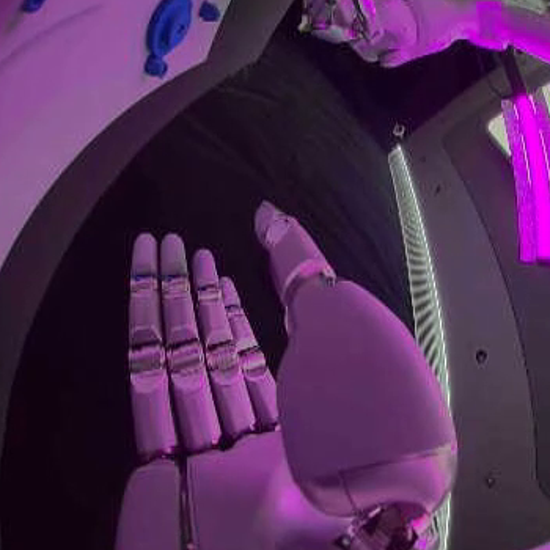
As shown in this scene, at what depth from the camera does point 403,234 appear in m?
1.703

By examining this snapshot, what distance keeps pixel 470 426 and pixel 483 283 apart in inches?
31.39

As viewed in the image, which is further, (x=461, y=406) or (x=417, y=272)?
(x=417, y=272)

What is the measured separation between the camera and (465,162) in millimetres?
1425

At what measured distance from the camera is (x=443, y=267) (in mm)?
1396

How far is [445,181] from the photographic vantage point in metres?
1.620

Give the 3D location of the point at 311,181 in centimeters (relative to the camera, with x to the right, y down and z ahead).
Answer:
(20.2, -42.8, 115.9)

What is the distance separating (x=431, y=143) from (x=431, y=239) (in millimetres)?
1137

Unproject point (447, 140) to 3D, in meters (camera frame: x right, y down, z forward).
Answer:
(1.841, -1.264, 1.710)

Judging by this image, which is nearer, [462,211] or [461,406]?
[461,406]

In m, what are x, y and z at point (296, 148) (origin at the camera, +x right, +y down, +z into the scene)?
(0.116, -0.606, 1.190)

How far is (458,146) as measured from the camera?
1.550m

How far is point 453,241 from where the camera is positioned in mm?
1380

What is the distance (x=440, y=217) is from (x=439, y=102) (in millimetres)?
1484

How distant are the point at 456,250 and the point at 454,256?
0.047m

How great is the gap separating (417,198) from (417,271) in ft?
2.860

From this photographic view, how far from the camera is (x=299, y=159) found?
1.168 metres

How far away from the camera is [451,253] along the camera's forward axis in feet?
4.464

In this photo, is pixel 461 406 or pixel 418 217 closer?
pixel 461 406

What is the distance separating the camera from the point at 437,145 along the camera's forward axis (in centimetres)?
183.4

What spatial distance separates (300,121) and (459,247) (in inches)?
57.19
